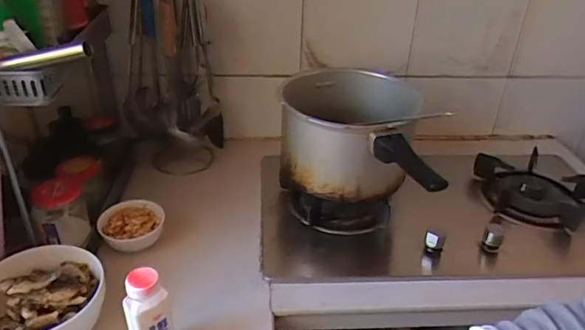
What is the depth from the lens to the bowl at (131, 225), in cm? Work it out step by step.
Edges: (96, 223), (164, 223)
Physical span parallel to the image plane ≈ 11.9 cm
Span in pixels = 164 - 96 = 68 px
Focal length ≈ 480 px
Depth = focal length * physical span / span in pixels = 480 * 11.9 / 68 = 84.0 cm
